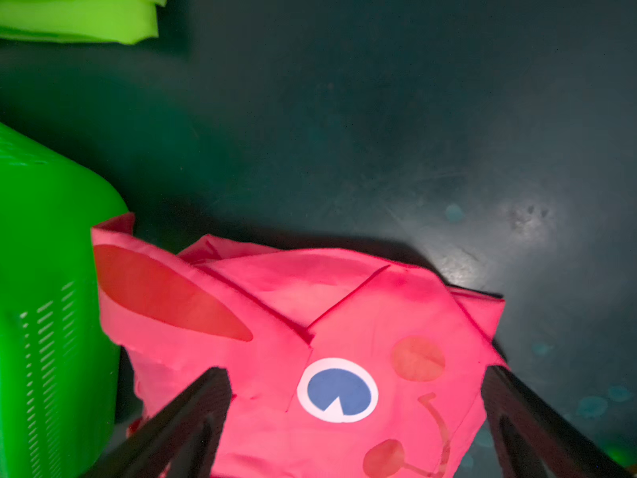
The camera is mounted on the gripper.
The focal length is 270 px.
Between point (555, 229) and point (181, 221), the one closer to the camera is point (555, 229).
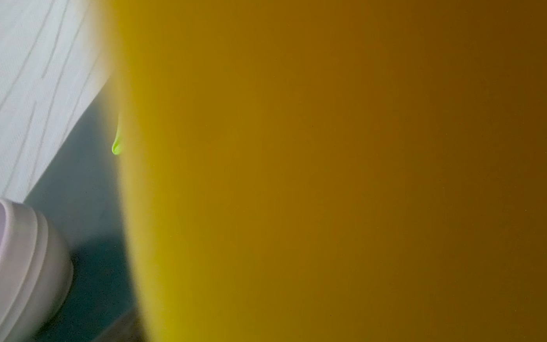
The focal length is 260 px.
Between point (189, 301) and point (83, 17), the one closer to the camera is point (189, 301).
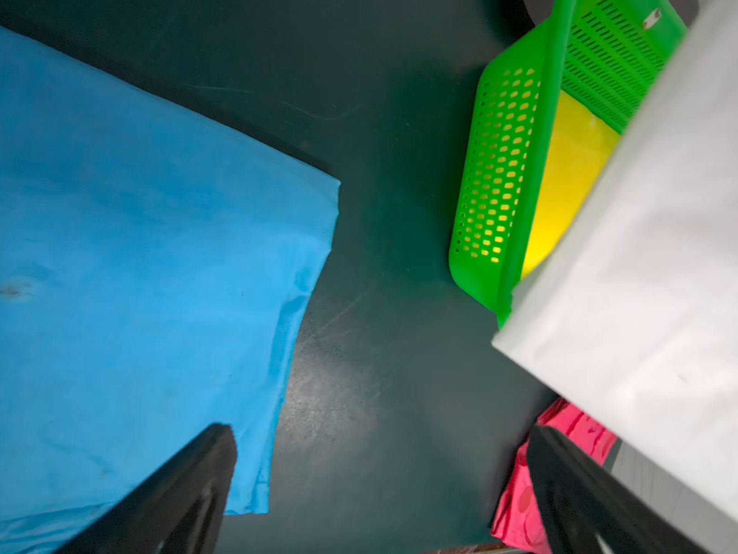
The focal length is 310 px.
Between point (417, 83) and point (322, 217), the one closer to the camera is point (322, 217).
